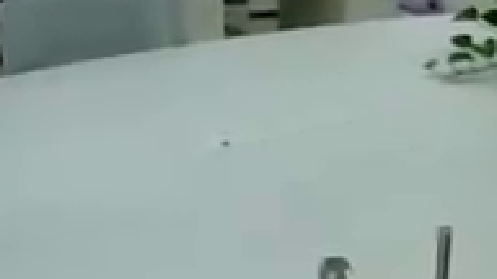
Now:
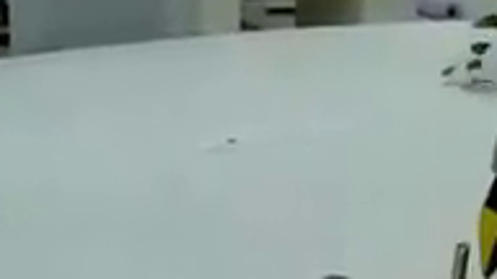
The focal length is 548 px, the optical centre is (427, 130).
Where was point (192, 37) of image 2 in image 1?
[180, 45]
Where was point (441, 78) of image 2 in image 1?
[423, 71]
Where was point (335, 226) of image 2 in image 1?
[328, 216]
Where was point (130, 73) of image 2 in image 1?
[122, 84]
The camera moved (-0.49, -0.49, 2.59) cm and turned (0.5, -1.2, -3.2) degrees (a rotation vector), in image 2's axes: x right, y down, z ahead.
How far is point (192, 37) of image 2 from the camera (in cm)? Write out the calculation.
Same point in image 1: (180, 45)
Lens distortion: too large to triangulate
Depth by eye ~ 107.2 cm
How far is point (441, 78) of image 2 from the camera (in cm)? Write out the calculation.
Same point in image 1: (423, 71)
Lens distortion: small
With the camera's turn undone = (423, 71) rotated by (-0.5, 1.2, 3.2) degrees = (438, 76)
Shift in x = 438 - 441 = -3 px, too small to triangulate
Depth by eye ~ 93.9 cm
